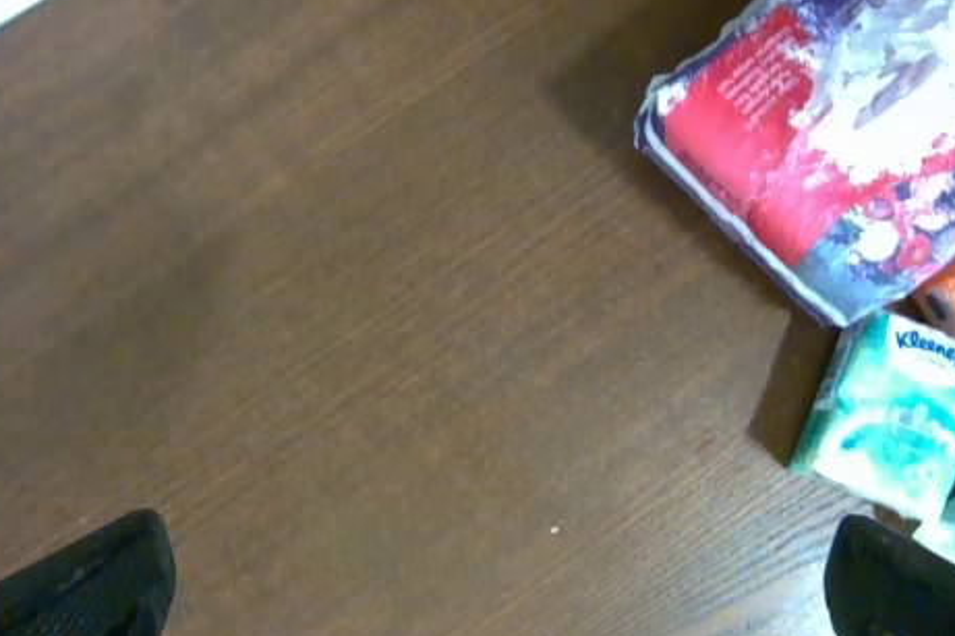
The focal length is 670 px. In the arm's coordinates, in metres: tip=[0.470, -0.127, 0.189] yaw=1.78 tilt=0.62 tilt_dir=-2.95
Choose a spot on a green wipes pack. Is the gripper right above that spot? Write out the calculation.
Green wipes pack: pixel (889, 423)
Spot straight below the gripper: (491, 474)
Gap right in the picture ≈ 0.157 m
Gap up in the picture ≈ 0.022 m
Picture right, in the arm's axes = (cos(yaw), sin(yaw)) = (cos(1.78), sin(1.78)) = (-0.208, 0.978)
Picture up, in the arm's axes = (-sin(yaw), cos(yaw)) = (-0.978, -0.208)
Move = gap right * picture right + gap up * picture up = 0.157 * (-0.208, 0.978) + 0.022 * (-0.978, -0.208) = (-0.054, 0.149) m
New position = tip + move = (0.470, -0.127) + (-0.054, 0.149) = (0.416, 0.022) m
Length of the move = sqrt((-0.054)^2 + 0.149^2) = 0.158 m
Lined up (within 0.02 m)? 0.158 >= 0.02, so no
